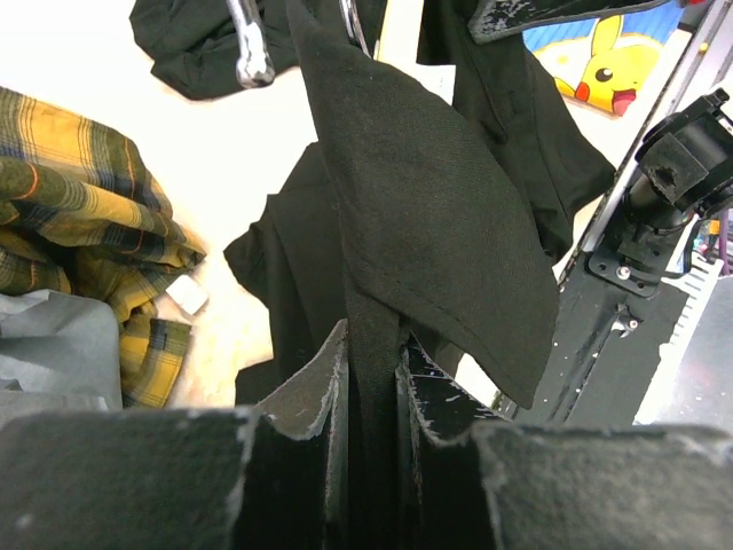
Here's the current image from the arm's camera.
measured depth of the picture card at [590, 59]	52.1 cm
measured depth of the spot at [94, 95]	62.5 cm
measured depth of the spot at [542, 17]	19.8 cm
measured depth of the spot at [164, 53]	57.4 cm
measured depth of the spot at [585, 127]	52.1 cm
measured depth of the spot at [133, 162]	42.5 cm
